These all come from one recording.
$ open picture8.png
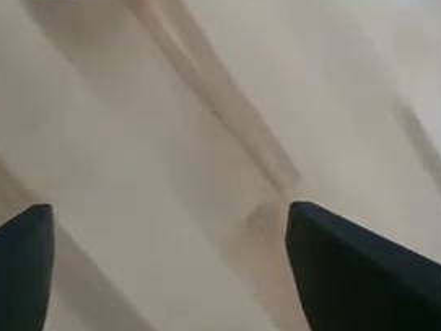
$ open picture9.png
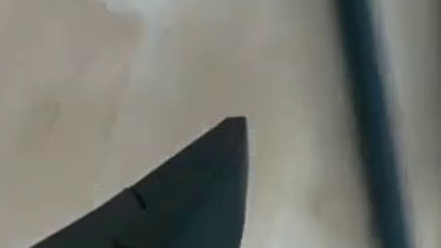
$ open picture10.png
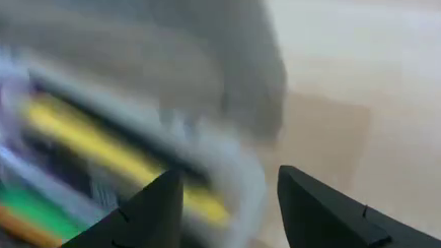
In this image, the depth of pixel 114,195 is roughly 7.2 inches.
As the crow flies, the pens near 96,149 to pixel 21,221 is 3.0 inches.
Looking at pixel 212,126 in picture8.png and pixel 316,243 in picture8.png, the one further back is pixel 212,126 in picture8.png.
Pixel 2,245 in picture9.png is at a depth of 5.4 inches.
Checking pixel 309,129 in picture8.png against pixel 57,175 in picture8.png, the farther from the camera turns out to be pixel 309,129 in picture8.png.
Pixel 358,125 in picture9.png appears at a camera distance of 5.2 inches.
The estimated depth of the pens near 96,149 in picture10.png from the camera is 7.4 inches.
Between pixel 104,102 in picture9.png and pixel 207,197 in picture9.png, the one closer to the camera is pixel 207,197 in picture9.png.
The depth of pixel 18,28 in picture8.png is 7.6 inches.
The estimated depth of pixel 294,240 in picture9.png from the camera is 5.4 inches.
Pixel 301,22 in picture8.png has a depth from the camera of 10.2 inches.
